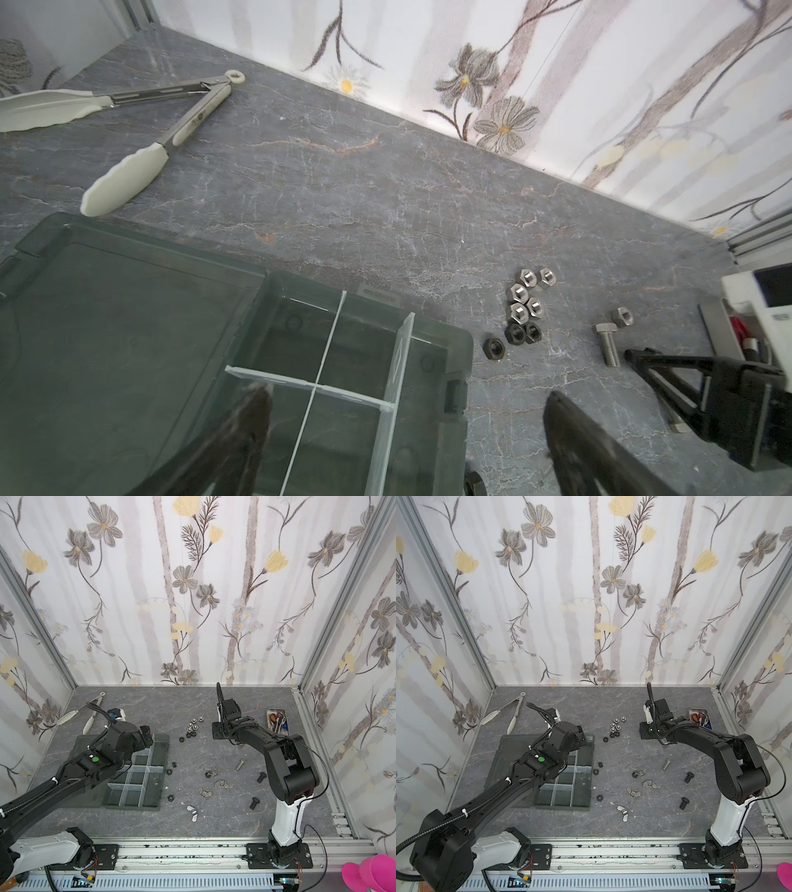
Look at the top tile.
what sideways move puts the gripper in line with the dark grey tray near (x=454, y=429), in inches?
I'd say 1.8 in to the right.

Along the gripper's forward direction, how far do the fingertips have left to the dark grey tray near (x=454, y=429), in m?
Still 0.085 m.

